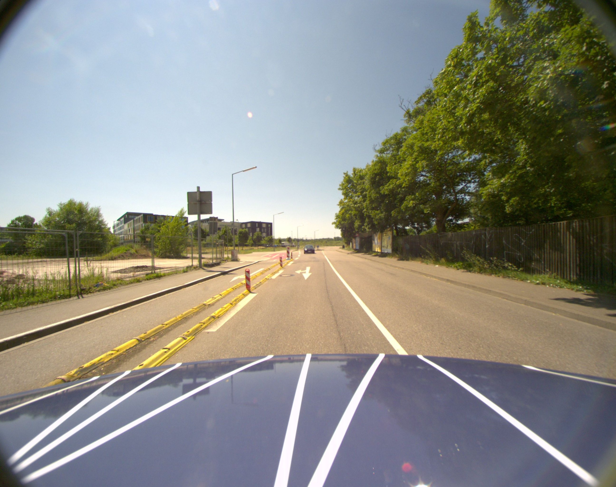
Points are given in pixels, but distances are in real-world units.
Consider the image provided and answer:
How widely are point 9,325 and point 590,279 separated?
14.5 meters

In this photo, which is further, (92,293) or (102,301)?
(92,293)

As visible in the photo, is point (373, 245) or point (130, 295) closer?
point (130, 295)

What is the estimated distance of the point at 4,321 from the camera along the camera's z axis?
4806 millimetres

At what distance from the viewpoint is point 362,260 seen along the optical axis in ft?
68.3

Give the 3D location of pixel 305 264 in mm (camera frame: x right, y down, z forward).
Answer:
(-306, 1435, 17209)

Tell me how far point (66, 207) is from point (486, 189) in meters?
50.6

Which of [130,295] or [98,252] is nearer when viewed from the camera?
[130,295]

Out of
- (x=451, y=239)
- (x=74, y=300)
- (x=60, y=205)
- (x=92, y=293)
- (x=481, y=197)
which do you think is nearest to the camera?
(x=74, y=300)

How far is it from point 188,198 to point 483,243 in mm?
16406

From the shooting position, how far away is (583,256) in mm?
6290

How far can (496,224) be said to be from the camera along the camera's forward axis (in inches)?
385

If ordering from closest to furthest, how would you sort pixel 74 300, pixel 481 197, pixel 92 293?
pixel 74 300 → pixel 92 293 → pixel 481 197

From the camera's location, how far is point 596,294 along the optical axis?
5.57 m

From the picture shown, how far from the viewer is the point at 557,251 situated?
22.7 ft

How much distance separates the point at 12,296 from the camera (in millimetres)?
5575

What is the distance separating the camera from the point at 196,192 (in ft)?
44.0

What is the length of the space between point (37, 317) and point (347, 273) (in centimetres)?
1099

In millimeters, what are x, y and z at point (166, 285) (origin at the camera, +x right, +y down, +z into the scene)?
(-6046, 1657, 9142)

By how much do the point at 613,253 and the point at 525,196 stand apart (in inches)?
96.4

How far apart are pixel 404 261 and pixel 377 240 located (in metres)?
10.1

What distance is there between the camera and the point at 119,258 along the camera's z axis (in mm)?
24635

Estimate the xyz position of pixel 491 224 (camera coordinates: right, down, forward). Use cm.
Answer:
(826, -98, 979)
